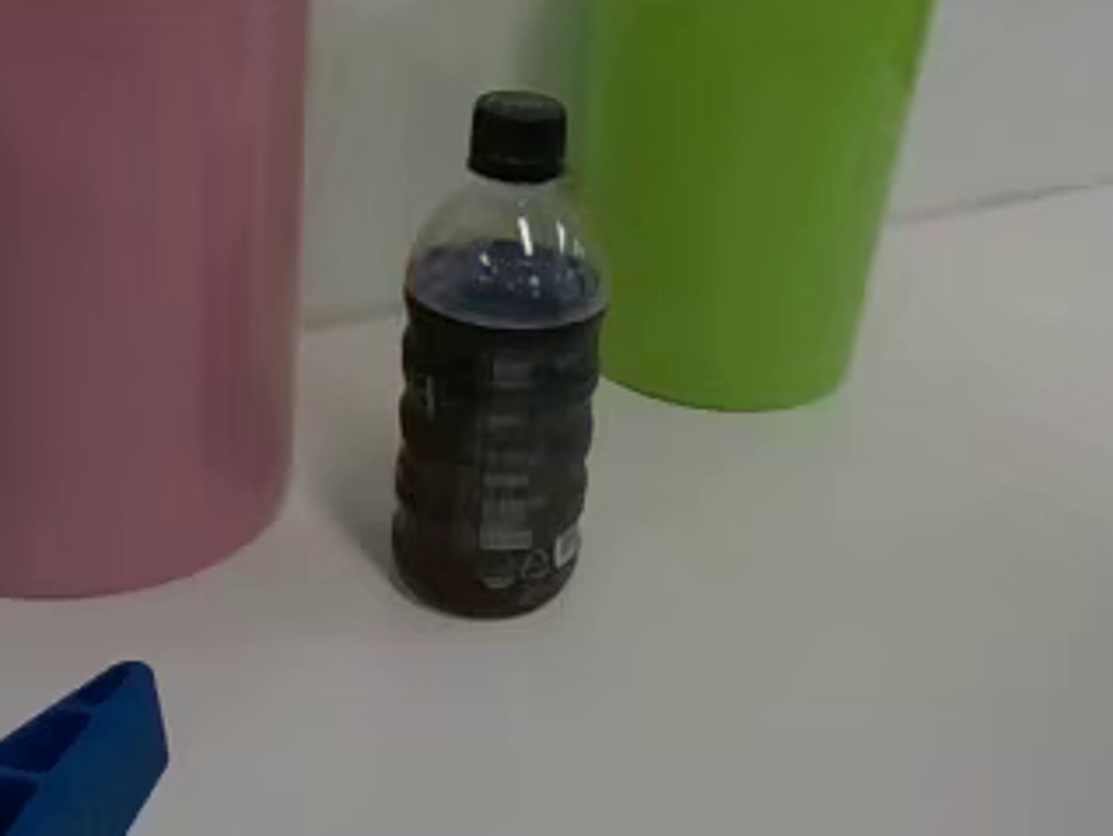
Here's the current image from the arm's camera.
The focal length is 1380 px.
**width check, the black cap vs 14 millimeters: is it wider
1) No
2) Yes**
2

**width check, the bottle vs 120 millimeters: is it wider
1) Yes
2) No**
2

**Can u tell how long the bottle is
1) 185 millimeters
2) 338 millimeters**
1

